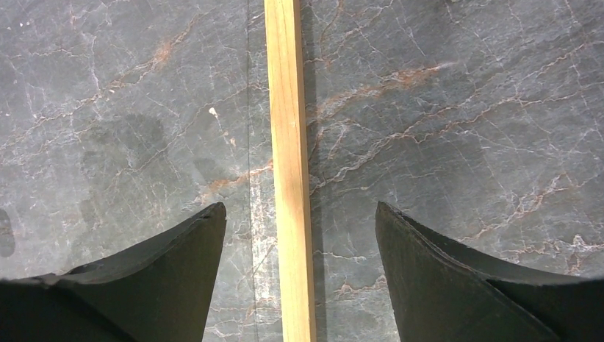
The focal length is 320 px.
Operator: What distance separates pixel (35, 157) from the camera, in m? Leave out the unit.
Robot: 0.26
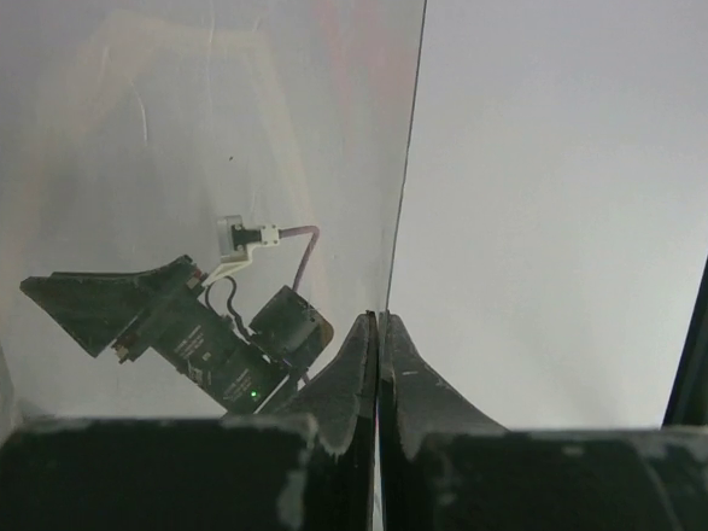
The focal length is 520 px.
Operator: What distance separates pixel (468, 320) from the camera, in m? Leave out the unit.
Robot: 0.73
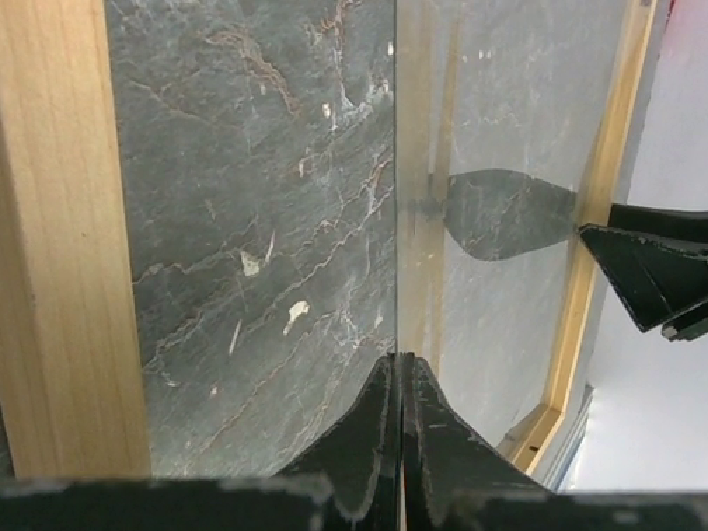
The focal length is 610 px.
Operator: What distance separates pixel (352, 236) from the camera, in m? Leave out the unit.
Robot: 0.18
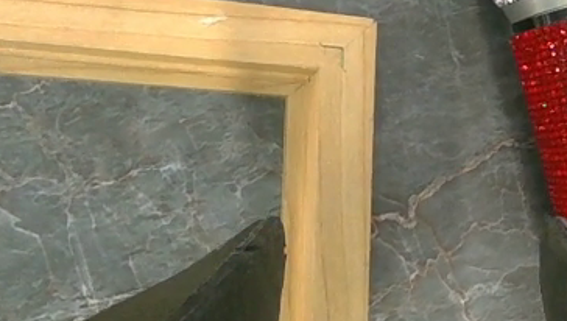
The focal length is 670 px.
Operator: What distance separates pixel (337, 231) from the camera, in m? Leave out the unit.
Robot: 0.18
